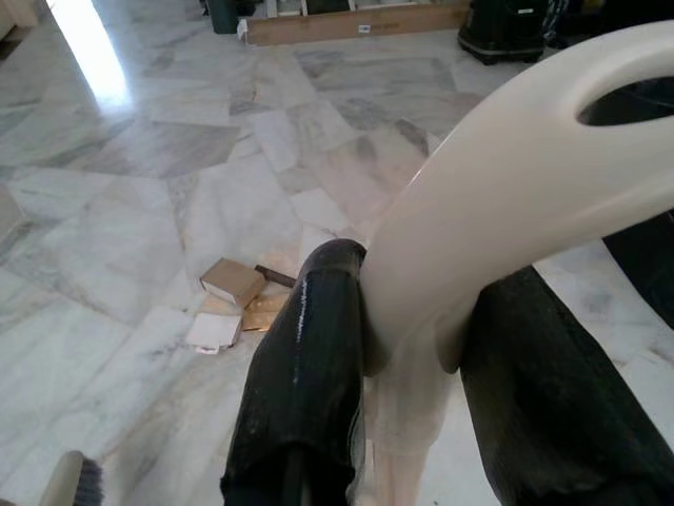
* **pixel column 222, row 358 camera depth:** 86 cm.
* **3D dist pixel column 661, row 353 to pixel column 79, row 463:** 107 cm.
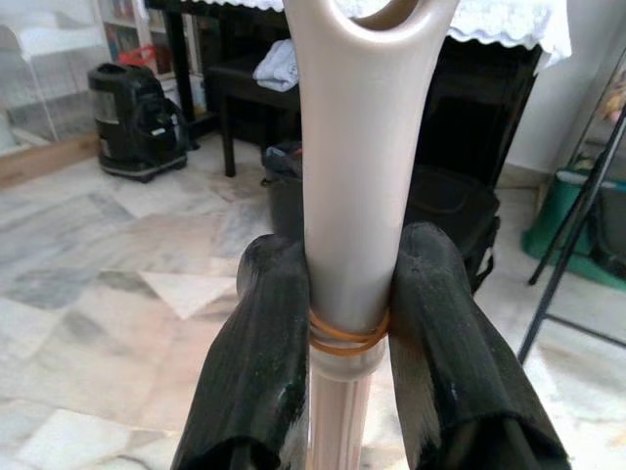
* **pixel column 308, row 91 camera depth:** 6 cm.
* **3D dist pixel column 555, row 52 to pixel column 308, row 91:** 121 cm.
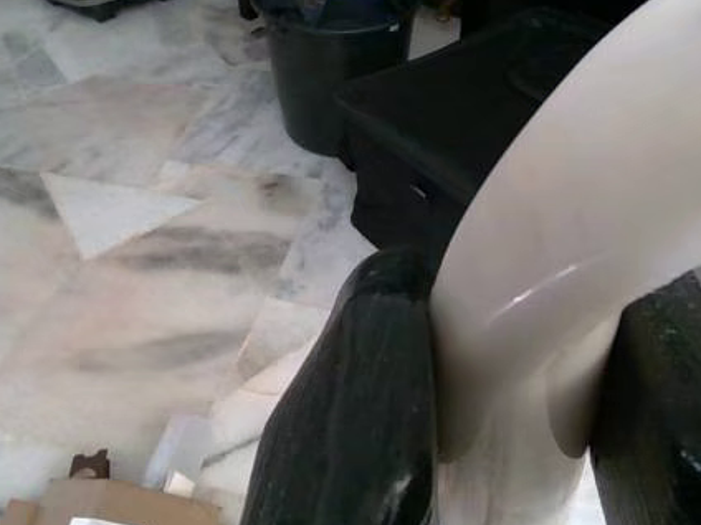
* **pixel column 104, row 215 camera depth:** 116 cm.
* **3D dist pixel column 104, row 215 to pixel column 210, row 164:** 21 cm.
